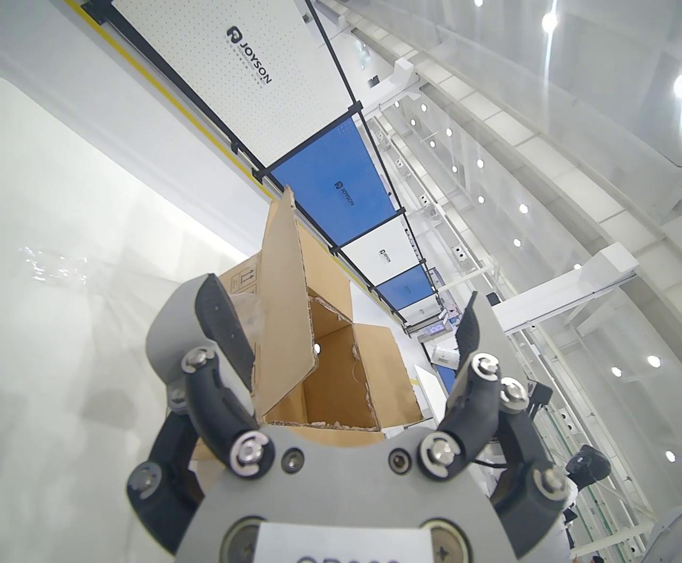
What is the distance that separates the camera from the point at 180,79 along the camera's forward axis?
172.8 centimetres

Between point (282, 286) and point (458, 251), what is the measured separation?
9097 mm

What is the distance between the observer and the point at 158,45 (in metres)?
1.54

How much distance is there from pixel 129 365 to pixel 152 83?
2.18 metres

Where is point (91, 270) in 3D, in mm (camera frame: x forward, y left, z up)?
(304, 324, 14)

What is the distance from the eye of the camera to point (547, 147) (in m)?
7.03

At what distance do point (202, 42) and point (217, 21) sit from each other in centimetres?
17.4

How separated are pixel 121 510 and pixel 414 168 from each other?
34.032 feet

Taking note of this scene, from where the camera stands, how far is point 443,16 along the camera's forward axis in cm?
736.4

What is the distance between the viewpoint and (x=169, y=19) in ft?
4.76

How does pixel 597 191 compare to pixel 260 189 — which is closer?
pixel 260 189

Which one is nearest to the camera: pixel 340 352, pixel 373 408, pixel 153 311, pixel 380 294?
pixel 153 311

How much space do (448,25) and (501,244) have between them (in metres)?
7.22

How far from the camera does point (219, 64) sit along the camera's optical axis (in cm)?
172.0

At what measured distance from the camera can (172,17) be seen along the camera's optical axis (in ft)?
4.75

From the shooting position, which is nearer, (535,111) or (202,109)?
(202,109)

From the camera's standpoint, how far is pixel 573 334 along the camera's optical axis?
7.45 m

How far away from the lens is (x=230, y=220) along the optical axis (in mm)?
1787

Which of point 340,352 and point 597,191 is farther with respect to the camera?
point 597,191

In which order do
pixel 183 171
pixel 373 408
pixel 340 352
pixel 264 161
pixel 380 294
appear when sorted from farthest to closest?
pixel 380 294 > pixel 264 161 > pixel 183 171 > pixel 340 352 > pixel 373 408

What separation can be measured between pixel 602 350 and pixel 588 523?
465.8cm

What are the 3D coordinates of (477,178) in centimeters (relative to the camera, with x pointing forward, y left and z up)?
(864.3, -445.6, 355.5)

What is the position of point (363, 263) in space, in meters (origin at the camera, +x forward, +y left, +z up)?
(4.116, -0.265, 0.288)
